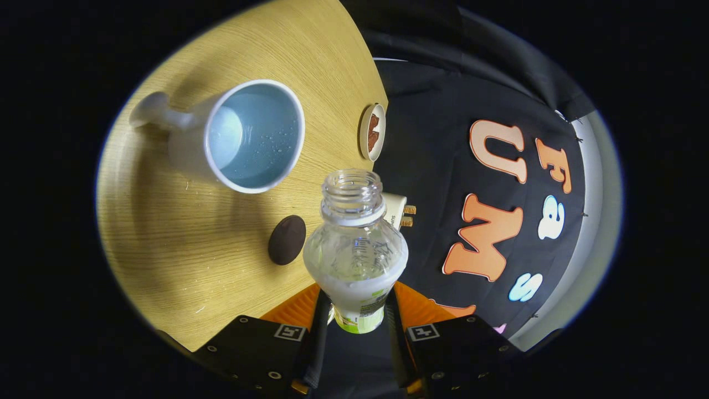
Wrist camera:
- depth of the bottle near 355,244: 88 millimetres.
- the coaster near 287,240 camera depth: 305 millimetres.
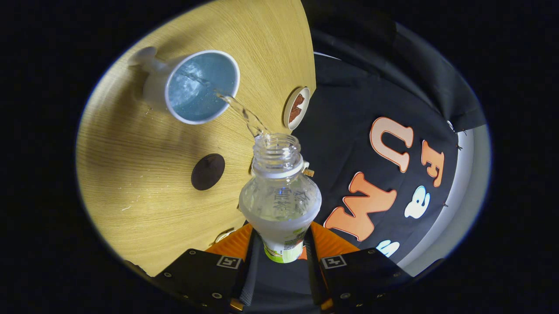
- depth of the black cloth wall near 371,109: 703 millimetres.
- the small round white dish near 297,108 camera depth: 565 millimetres.
